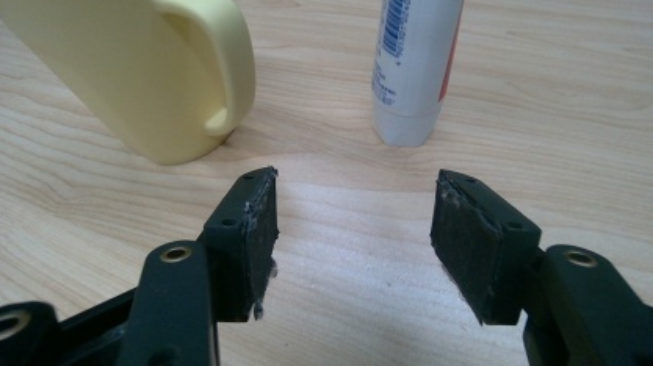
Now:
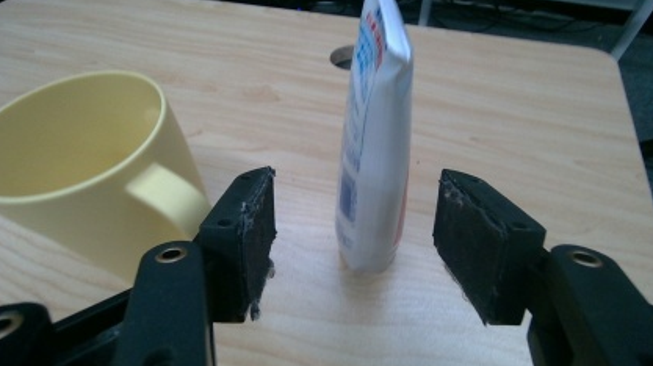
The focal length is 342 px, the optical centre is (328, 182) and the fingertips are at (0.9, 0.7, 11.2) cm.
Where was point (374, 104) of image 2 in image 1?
out of view
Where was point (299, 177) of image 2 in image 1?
[326, 69]
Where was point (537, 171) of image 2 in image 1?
[582, 58]
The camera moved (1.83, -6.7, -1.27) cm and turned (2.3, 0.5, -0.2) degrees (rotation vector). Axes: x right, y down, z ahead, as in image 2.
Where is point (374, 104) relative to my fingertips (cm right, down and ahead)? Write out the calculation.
Match in image 1: out of view, so can't triangulate
Depth ≈ 11.0 cm
Right of the camera = (x − centre x) × depth / focal length = (374 − 328) × 11.0 / 342 = 1.5 cm
Down from the camera = (y − centre y) × depth / focal length = (104 − 182) × 11.0 / 342 = -2.5 cm
From the fingertips = (right, down, depth) − fingertips = (1.5, -2.5, 11.0) − (0.9, 0.7, 11.2) = (0.6, -3.2, -0.2) cm
Is that point where the fingertips would close? no
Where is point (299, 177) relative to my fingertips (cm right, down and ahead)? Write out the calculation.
Match in image 1: (326, 69)
Lens distortion: small
With the camera's turn undone = (326, 69) rotated by (-2.3, -0.5, 0.2) degrees = (323, 84)
Shift in y = 84 − 177 = -93 px
Pixels from centre = 84 − 182 = -98 px
Depth = (focal length × move down − pixels from centre × move ahead) / shift = (342 × (-6.7) − (-98) × (-1.27)) / (-93) = (-2291.4 − 124.46) / (-93) = -2415.86 / (-93) = 26.0 cm
Right of the camera = (x − centre x) × depth / focal length = (299 − 328) × 26.0 / 342 = -2.2 cm
Down from the camera = (y − centre y) × depth / focal length = (177 − 182) × 26.0 / 342 = -0.4 cm
From the fingertips = (right, down, depth) − fingertips = (-2.2, -0.4, 26.0) − (0.9, 0.7, 11.2) = (-3.1, -1.1, 14.8) cm
Is that point where the fingertips would close? no
